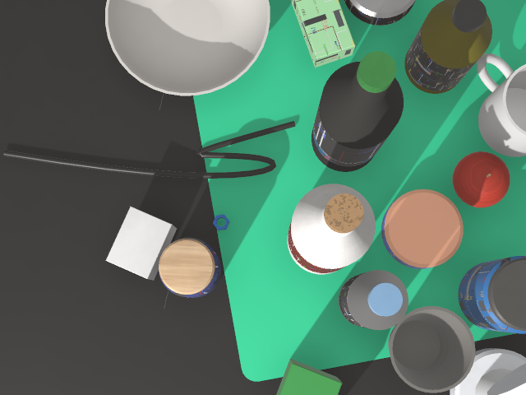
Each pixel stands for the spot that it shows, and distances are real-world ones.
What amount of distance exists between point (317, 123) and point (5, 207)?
36.9cm

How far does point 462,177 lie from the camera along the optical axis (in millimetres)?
971

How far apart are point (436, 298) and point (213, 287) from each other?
0.246 metres

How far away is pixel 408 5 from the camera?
3.303ft

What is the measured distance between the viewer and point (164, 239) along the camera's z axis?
958mm

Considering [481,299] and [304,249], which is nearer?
[304,249]

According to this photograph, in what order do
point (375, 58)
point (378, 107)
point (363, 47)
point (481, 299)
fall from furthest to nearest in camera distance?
1. point (363, 47)
2. point (481, 299)
3. point (378, 107)
4. point (375, 58)

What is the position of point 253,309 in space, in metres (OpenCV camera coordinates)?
(-0.010, 0.122, 1.001)

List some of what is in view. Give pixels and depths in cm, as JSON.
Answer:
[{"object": "bottle", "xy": [357, 112], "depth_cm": 79.7}]

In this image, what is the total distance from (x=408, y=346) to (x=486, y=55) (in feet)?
1.057

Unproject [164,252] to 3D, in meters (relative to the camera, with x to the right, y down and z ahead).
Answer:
(-0.099, 0.055, 0.914)

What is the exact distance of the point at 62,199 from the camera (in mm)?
1017

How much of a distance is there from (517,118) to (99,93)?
0.471m

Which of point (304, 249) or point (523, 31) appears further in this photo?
point (523, 31)

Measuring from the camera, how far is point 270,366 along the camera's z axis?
3.261 feet

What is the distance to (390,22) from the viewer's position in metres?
1.029

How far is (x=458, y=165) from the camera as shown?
3.228 feet

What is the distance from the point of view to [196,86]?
100.8cm
